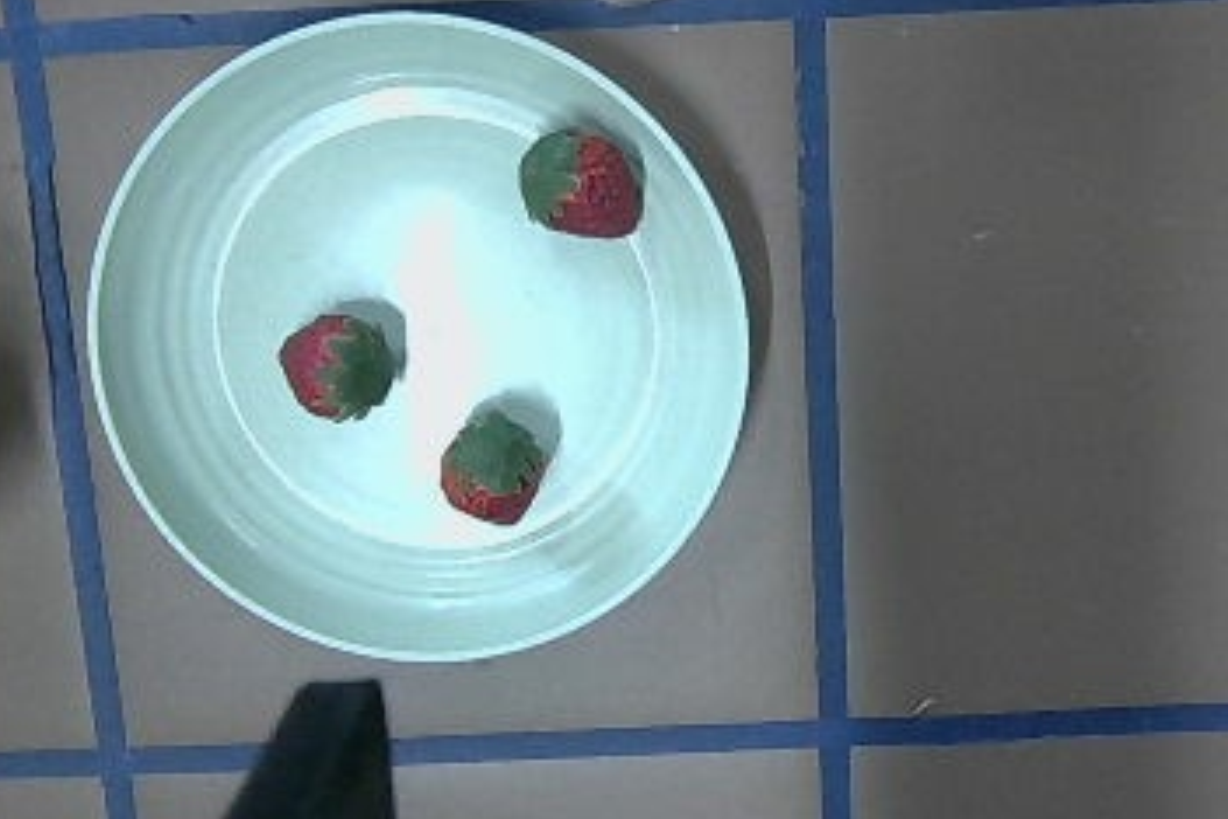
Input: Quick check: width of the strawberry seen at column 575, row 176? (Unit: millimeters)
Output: ~34 mm
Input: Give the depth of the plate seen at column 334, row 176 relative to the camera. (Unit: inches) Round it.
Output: ~20 in
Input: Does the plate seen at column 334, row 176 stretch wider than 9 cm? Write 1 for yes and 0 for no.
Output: 1
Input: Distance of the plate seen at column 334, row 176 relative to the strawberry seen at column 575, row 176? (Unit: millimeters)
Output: ~81 mm
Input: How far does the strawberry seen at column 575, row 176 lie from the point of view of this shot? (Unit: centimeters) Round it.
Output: ~47 cm
